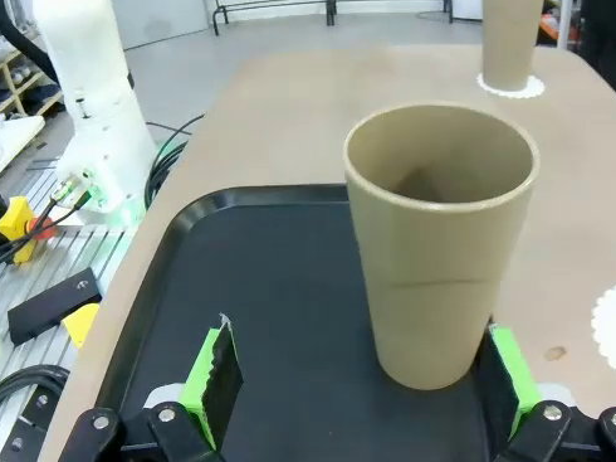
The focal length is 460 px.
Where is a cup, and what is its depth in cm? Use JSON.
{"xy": [440, 174], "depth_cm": 24.1}
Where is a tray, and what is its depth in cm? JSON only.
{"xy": [262, 256], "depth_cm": 36.7}
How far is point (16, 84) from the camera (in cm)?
232.8
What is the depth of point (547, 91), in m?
0.591
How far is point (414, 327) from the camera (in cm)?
21.9
